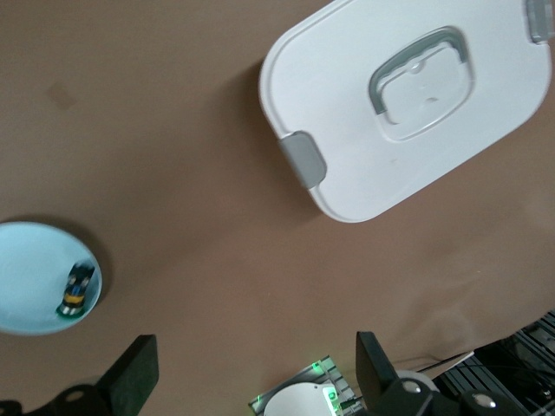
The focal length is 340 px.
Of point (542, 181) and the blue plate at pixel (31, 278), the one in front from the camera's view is the blue plate at pixel (31, 278).
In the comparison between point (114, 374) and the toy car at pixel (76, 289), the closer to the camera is point (114, 374).
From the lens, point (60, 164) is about 0.46 m away.
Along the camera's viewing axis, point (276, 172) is 0.53 m out.
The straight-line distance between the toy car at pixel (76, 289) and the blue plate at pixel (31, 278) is 0.08 m.
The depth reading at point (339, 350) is 0.71 m.
